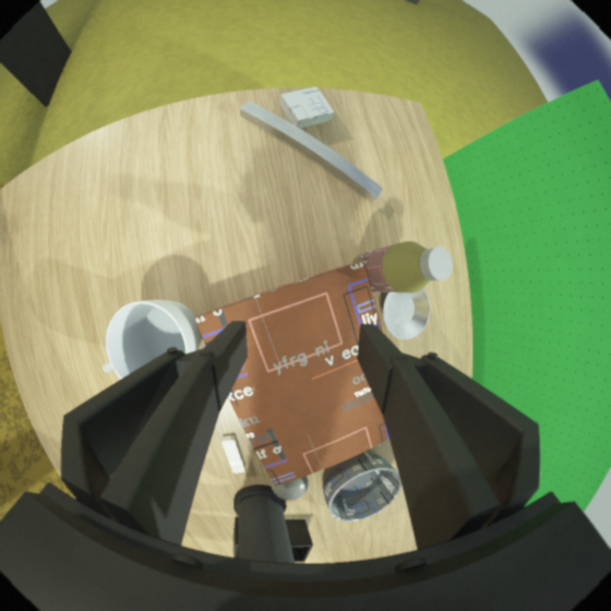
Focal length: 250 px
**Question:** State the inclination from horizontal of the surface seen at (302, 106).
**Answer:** 0°.

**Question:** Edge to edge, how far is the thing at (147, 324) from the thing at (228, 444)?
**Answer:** 4.8 inches.

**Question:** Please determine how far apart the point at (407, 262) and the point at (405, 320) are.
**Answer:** 6.3 inches.

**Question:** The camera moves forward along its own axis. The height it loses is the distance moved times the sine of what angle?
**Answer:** 77°.

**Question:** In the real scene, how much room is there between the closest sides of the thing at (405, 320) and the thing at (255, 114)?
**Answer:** 4.8 inches.

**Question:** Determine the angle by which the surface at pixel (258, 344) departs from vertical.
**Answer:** 90°.

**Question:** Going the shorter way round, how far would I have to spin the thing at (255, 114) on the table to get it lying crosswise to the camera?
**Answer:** 34°.

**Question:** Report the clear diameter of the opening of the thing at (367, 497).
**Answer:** 4.6 inches.

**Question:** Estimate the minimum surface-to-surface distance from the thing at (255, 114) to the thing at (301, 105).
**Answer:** 0.3 inches.

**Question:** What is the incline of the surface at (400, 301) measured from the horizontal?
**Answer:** 0°.

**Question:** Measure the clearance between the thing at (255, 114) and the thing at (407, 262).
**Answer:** 3.1 inches.

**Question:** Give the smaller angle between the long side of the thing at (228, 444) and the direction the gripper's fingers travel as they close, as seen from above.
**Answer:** 80°.

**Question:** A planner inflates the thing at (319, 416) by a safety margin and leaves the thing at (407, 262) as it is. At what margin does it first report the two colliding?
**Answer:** 0.2 inches.

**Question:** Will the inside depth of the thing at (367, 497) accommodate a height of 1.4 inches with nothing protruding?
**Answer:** Yes.

